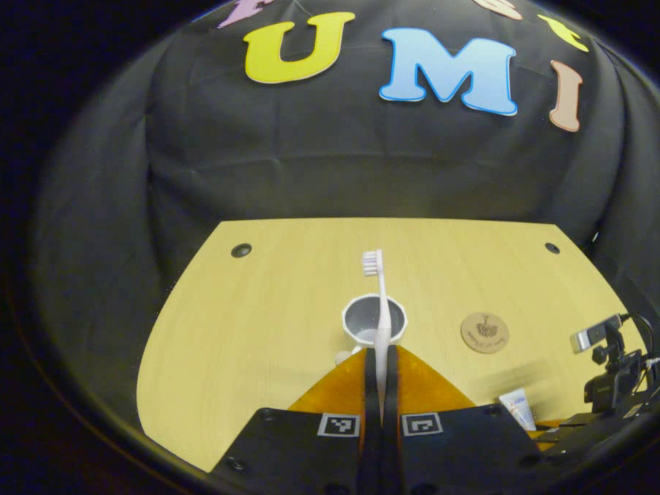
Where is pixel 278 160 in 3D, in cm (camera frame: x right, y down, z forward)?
(-16.8, -29.9, 64.8)

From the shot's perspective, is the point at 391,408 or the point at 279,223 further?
the point at 279,223

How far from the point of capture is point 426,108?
477 mm

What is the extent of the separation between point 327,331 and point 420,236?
0.37 meters

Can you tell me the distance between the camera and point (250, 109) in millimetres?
565

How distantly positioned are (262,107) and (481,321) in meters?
0.83

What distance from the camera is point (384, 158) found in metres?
0.59

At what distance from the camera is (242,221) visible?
2.346 ft

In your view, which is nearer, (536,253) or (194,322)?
(194,322)

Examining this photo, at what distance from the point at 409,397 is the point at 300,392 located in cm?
26.7

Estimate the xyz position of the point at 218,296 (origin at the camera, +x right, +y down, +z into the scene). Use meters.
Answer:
(-0.250, 0.118, 0.453)

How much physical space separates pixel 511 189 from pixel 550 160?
21.5 centimetres

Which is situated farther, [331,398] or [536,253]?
[536,253]

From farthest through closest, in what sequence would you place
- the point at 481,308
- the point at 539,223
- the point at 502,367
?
the point at 539,223, the point at 481,308, the point at 502,367

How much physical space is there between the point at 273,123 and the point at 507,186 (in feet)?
2.49

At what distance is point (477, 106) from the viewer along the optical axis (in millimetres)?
422

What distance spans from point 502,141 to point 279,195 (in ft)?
2.35

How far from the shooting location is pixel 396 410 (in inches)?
2.79

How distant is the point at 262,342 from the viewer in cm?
35.4

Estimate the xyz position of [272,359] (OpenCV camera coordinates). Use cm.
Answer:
(-10.2, 20.2, 32.5)

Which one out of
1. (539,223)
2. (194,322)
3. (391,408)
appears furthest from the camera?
(539,223)

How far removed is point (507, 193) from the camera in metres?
0.55

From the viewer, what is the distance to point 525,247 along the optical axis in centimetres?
47.5
